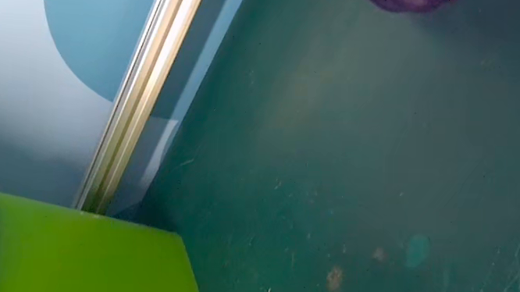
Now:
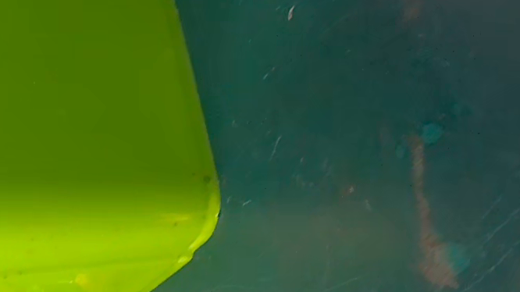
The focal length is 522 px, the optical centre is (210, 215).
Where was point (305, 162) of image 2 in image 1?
out of view
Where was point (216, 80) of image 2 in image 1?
out of view
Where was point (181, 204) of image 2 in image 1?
out of view
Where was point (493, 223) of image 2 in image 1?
out of view
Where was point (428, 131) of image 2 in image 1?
out of view
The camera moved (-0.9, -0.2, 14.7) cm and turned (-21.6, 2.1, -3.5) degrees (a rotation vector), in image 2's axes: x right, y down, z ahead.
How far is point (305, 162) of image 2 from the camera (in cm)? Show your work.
Same point in image 1: out of view, so can't triangulate
Estimated depth ≈ 26.0 cm
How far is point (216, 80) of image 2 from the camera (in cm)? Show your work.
Same point in image 1: out of view, so can't triangulate
Estimated depth ≈ 31.8 cm
